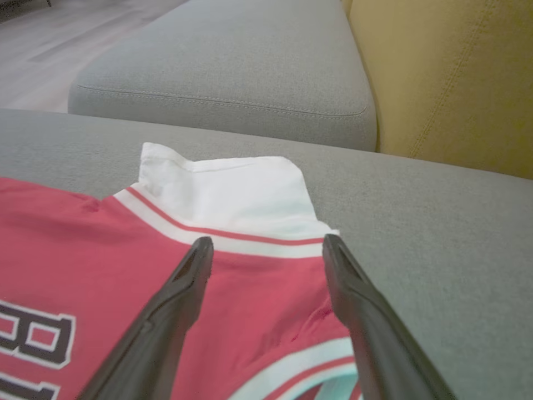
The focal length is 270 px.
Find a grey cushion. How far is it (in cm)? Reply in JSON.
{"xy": [239, 65], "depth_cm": 47.1}
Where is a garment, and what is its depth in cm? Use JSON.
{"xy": [42, 263], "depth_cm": 16.2}
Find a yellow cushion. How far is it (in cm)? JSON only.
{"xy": [493, 70], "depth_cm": 30.1}
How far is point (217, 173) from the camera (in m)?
0.221
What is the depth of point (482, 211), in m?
0.229
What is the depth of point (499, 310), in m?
0.163
